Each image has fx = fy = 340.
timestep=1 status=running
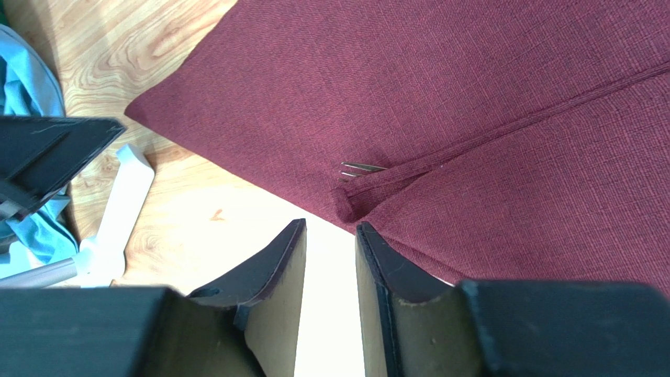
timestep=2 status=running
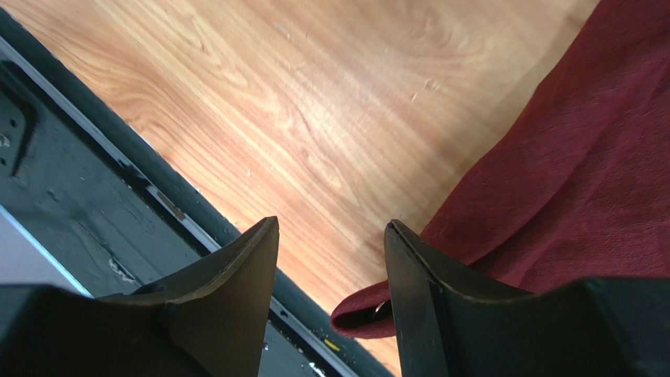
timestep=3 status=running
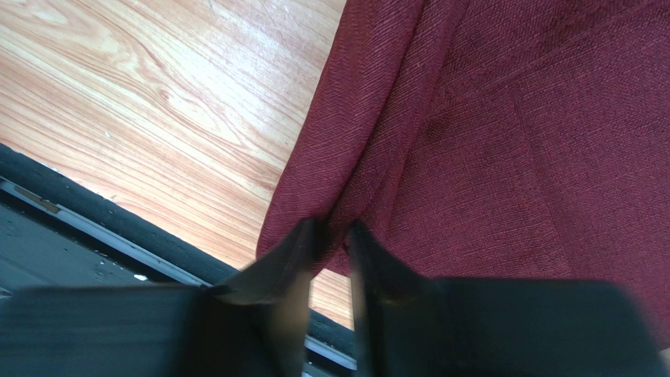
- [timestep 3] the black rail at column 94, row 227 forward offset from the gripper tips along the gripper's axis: 0.031 m
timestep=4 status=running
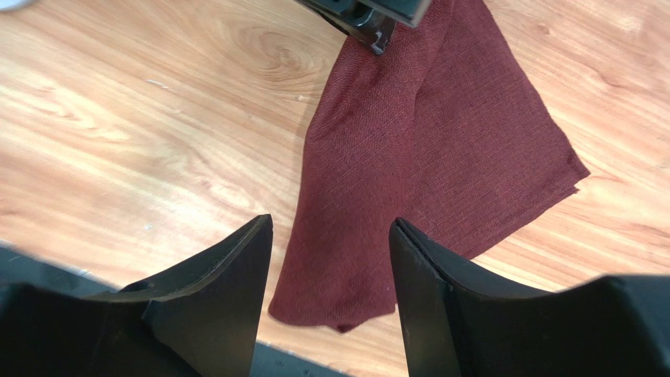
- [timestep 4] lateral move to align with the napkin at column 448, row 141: Right 0.077 m
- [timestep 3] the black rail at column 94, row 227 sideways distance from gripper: Left 0.147 m
